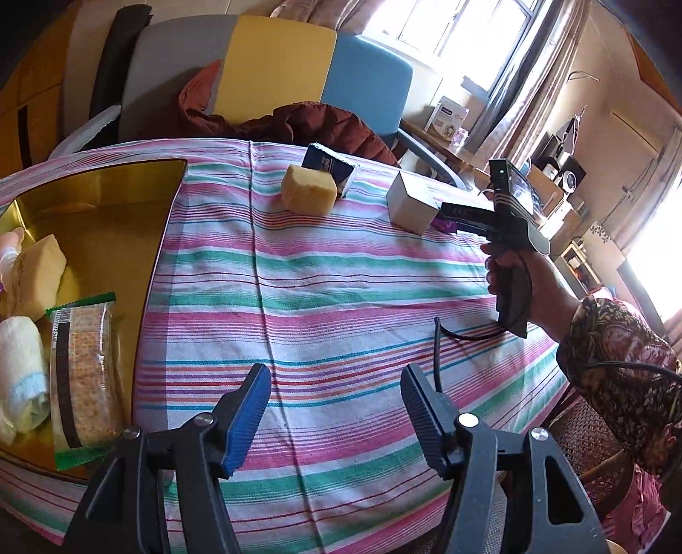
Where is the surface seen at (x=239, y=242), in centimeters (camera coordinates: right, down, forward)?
(-8.9, -5.1, 23.0)

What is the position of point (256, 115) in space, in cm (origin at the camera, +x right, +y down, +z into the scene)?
(-28.1, -65.4, 74.3)

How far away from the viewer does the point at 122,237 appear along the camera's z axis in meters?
0.188

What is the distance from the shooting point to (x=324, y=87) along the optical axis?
739 mm

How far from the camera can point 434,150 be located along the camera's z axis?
1.025 meters

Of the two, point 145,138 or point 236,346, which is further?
point 145,138

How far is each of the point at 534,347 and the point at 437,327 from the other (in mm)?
195

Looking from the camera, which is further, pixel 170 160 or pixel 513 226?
pixel 513 226

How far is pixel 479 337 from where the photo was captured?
0.255m

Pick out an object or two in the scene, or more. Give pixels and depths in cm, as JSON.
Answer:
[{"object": "gold tin", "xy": [121, 245], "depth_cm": 18.3}, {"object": "striped cloth", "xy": [341, 298], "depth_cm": 22.4}]

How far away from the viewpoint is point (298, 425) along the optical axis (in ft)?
0.482

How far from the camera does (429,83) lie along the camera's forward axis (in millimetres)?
1037

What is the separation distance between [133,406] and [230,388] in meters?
0.073

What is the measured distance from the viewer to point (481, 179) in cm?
109.7

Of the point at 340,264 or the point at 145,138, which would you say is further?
the point at 145,138

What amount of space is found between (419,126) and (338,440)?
5.175ft

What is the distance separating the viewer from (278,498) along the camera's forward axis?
0.374 ft

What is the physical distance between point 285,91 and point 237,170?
27.16 inches
